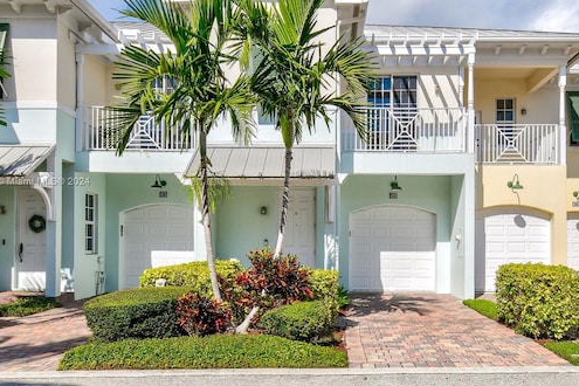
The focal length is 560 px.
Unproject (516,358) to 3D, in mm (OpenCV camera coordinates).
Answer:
(3360, 2450, 8217)

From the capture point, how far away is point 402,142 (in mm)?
14461

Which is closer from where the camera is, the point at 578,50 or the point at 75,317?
the point at 75,317

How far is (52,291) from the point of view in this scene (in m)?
13.3

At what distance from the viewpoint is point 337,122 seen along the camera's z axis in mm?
13851

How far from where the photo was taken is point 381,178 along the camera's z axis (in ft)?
51.7

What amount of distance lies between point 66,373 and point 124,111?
389cm

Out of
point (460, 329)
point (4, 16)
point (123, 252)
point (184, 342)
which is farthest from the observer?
point (123, 252)

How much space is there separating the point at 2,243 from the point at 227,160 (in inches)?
261

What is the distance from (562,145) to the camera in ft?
49.5

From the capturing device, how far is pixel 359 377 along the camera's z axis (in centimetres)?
739

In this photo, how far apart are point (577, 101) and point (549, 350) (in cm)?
1092

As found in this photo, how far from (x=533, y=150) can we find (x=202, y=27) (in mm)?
11014

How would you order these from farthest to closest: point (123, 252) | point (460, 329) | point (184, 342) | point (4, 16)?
point (123, 252) → point (4, 16) → point (460, 329) → point (184, 342)

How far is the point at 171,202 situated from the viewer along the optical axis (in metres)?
15.7

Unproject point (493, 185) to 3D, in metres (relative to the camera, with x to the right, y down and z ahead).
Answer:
(5.69, -0.21, 15.45)

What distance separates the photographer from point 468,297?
13949 millimetres

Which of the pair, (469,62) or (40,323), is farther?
(469,62)

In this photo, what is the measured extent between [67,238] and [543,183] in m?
12.5

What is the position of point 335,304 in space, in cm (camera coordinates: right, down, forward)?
(87, 212, 1066)

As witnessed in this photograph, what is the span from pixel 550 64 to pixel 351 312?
9011 millimetres

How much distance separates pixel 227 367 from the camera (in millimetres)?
7796

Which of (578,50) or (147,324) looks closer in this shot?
(147,324)
